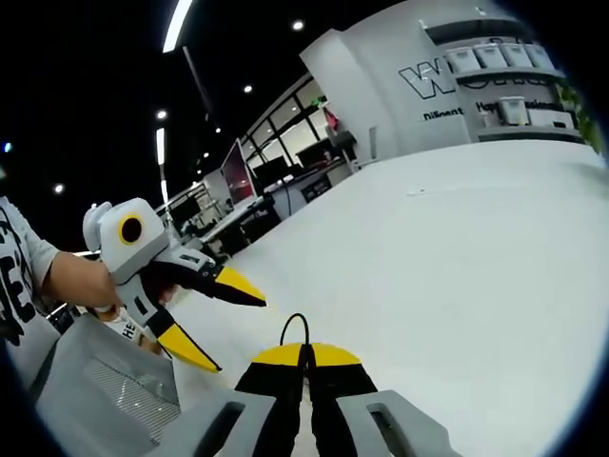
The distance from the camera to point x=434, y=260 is 207 mm.
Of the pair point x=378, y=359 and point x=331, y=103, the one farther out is point x=331, y=103.
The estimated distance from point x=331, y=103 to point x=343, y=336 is 2686 mm.
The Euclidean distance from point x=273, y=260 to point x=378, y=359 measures 341 mm.
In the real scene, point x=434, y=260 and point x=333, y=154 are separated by 2523 mm, point to point.
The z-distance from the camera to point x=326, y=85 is 1961 mm.
